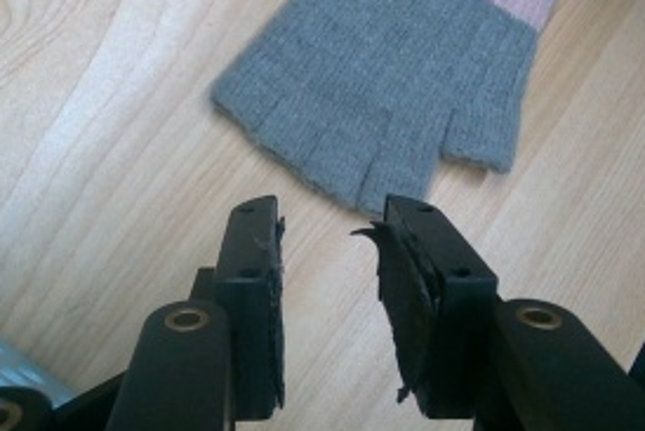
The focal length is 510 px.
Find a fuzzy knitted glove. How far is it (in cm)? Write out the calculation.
Position in the image: (375, 83)
Edge pixels: (213, 90), (523, 90)
Apparent span = 523 - 213 = 310 px
True span ≈ 12.5 cm
Depth = focal length × true span / apparent span = 510 × 12.5 / 310 = 20.6 cm
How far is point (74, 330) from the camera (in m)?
0.17
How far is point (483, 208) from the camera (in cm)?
20.9
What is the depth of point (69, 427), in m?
0.07
